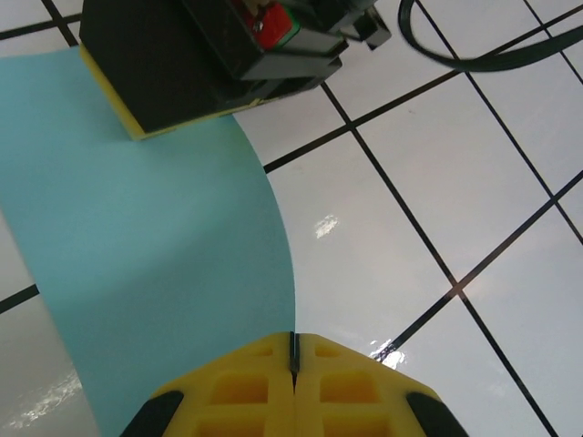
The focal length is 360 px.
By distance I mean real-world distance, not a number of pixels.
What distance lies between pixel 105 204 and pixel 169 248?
3.1 cm

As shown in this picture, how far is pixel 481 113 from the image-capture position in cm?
22.2

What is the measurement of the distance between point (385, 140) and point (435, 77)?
63 mm

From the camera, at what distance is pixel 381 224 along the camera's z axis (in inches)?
7.06

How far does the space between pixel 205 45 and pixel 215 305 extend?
3.76 inches

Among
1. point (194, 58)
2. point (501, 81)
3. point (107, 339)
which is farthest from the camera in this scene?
point (501, 81)

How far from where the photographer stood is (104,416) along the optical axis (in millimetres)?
125

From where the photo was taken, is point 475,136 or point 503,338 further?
point 475,136

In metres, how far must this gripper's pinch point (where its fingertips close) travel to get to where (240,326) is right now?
0.058

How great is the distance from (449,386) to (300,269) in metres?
0.090

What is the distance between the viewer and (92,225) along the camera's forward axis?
139 mm

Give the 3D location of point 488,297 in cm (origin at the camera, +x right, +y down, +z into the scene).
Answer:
(10.4, 4.0, 18.8)

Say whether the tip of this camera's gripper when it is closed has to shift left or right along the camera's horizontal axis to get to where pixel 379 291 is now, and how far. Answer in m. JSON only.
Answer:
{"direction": "right", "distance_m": 0.041}

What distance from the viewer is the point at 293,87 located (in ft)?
0.414

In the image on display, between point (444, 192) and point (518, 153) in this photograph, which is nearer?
point (444, 192)

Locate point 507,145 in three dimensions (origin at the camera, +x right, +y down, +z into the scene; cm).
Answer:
(13.6, -4.7, 22.3)

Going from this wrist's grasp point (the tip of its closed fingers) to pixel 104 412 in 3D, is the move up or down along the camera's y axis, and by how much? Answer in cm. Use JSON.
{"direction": "down", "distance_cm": 3.3}

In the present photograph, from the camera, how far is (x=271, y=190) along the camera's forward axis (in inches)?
6.53

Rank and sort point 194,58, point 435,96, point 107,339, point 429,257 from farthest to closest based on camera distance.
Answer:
point 435,96 → point 429,257 → point 107,339 → point 194,58

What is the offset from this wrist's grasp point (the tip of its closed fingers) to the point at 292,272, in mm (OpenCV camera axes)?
(0, -11, 66)

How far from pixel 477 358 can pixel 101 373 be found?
0.549 ft

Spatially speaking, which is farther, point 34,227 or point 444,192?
point 444,192

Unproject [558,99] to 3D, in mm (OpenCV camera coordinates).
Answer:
(189, -85, 250)

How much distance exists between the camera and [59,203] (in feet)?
0.451

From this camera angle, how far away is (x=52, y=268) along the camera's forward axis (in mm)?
131

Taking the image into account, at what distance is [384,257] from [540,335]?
0.329ft

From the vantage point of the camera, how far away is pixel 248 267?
0.154 m
